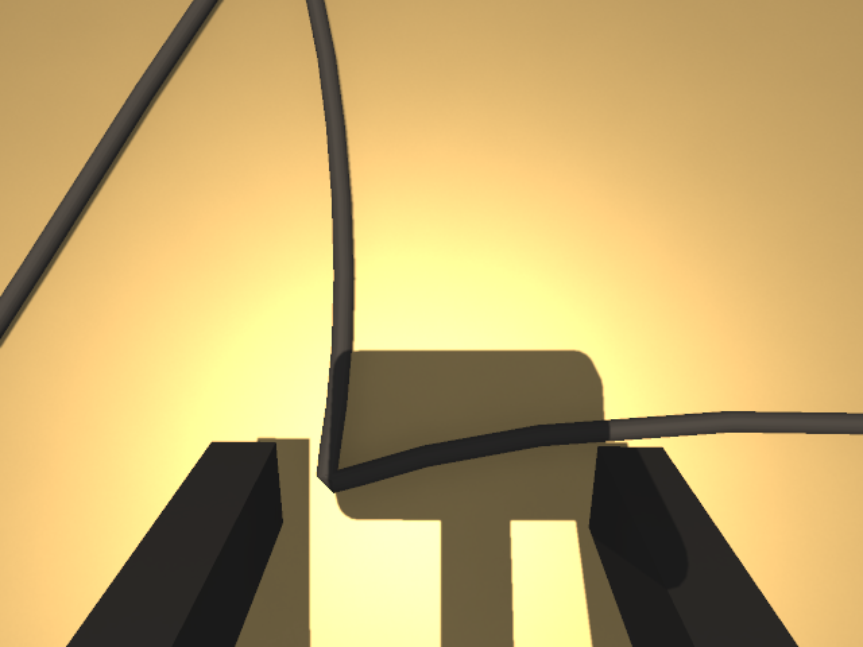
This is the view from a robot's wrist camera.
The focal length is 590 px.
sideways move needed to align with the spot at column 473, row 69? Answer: right 9 mm
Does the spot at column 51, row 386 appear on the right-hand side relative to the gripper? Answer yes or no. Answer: no
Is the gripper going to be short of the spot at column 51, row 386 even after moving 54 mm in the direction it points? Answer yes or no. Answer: no
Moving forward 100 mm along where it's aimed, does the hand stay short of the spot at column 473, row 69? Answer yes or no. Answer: no
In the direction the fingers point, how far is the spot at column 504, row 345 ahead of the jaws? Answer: 30 mm
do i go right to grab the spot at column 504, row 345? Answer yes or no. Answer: yes
